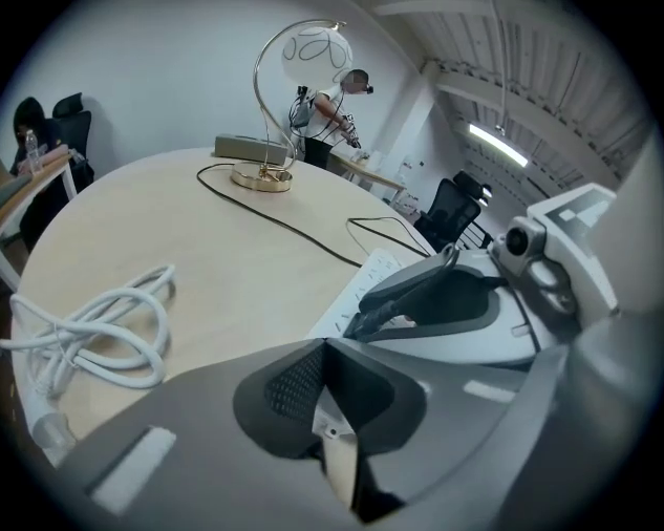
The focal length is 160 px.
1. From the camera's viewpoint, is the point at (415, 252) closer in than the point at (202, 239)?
No.
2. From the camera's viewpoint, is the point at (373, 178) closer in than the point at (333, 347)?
No.
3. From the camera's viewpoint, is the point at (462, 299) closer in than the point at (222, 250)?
Yes.
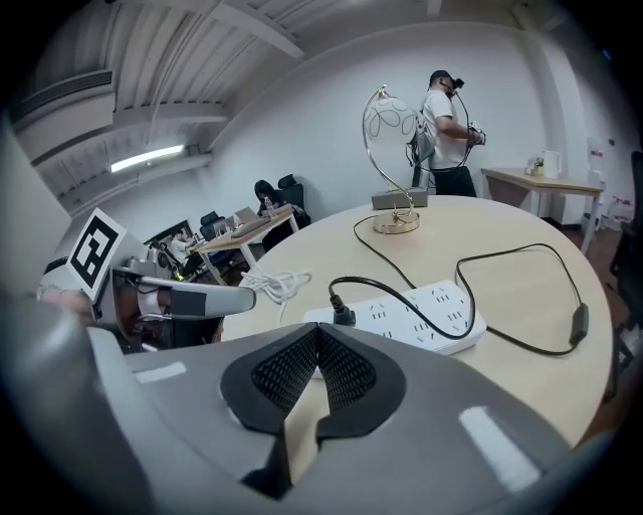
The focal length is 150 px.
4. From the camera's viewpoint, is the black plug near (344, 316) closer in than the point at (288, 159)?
Yes.
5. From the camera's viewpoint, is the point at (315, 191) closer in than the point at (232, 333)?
No.
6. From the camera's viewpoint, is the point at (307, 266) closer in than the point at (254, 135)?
Yes.
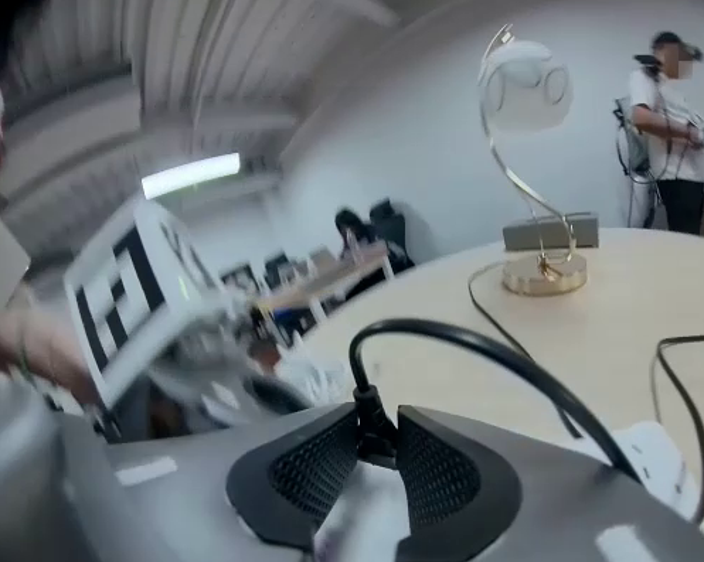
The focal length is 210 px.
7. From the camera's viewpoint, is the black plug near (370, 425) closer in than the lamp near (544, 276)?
Yes.
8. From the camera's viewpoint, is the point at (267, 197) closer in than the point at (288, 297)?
No.
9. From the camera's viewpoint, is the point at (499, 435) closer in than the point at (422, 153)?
Yes.
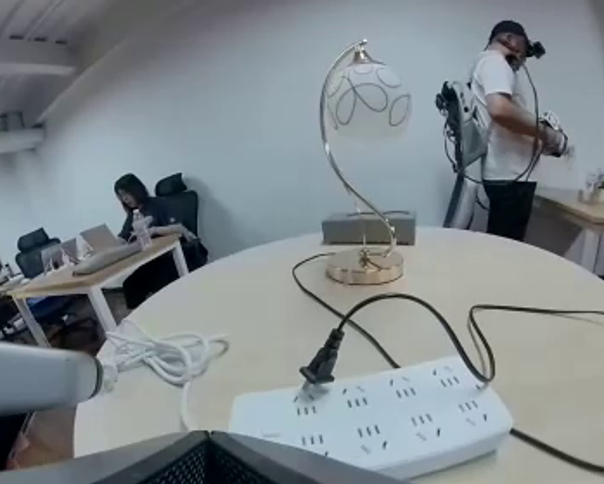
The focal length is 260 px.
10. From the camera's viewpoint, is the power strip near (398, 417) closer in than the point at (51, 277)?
Yes.
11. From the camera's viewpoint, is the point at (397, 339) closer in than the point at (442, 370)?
No.
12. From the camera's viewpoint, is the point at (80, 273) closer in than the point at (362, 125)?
No.
